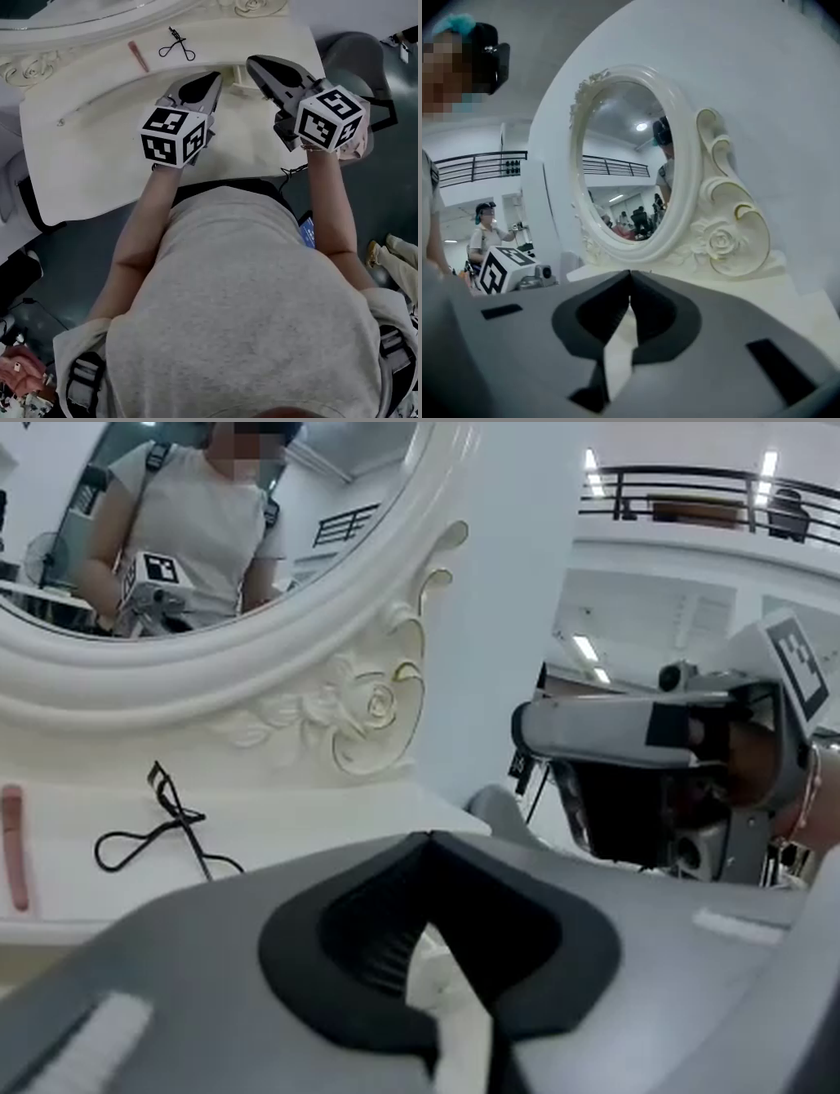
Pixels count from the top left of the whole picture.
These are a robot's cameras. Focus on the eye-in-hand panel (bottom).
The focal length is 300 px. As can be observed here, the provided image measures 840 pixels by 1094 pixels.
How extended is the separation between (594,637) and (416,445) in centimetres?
454.5

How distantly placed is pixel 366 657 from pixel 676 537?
2.821 metres

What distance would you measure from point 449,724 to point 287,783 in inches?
11.02

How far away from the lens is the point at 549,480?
43.0cm

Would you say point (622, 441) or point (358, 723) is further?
point (622, 441)

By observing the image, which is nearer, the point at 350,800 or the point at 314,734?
the point at 314,734

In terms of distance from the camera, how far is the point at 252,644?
181mm

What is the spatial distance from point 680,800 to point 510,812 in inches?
25.88

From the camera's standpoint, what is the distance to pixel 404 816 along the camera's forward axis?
1.019 feet

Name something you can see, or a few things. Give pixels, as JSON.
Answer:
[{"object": "mirror", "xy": [163, 449]}]

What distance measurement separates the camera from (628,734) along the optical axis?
104mm

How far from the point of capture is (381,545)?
0.218 m

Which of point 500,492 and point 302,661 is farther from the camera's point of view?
point 500,492

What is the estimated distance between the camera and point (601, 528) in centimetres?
192.3

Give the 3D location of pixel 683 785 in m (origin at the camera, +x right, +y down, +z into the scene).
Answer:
(0.121, 0.019, 0.112)

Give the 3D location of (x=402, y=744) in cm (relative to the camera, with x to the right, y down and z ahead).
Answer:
(-2.1, -1.6, 35.0)

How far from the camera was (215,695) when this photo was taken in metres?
0.179

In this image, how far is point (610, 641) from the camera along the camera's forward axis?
3590 mm
